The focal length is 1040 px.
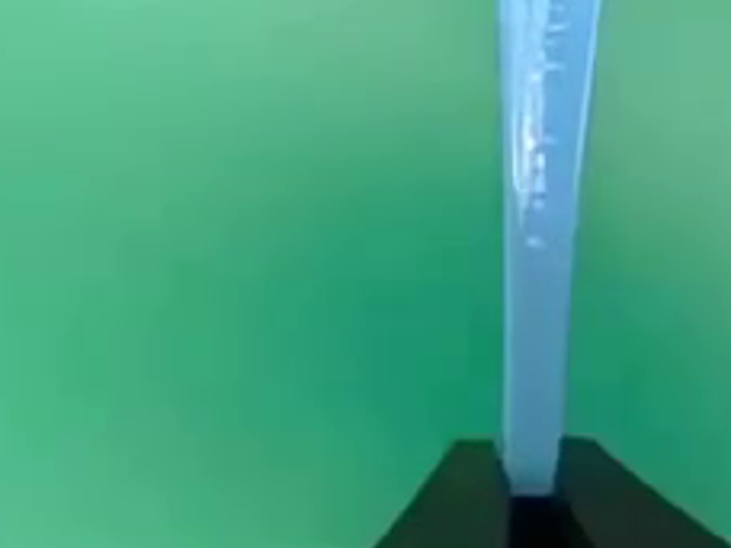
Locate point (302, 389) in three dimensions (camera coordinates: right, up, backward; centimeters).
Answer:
(-0.9, -1.8, -15.8)

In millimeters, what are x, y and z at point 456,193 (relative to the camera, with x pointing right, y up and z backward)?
(14, 12, -152)

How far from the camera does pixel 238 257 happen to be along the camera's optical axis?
157 mm

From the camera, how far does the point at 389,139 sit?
6.00 inches

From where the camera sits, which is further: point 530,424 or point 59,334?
point 59,334

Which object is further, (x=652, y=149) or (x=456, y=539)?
(x=652, y=149)

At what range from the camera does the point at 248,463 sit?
0.161 meters

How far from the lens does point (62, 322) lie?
0.529 feet

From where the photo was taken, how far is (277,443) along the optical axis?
0.160 meters

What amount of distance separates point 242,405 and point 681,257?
0.228 feet

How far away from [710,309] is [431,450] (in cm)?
4.7

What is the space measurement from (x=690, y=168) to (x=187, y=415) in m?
0.084

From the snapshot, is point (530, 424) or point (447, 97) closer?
point (530, 424)

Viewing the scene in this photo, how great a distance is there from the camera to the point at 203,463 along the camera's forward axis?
0.529ft

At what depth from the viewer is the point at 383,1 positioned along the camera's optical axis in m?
0.150

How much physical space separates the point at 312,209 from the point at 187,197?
0.062ft

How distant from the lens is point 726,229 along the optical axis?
0.148 metres
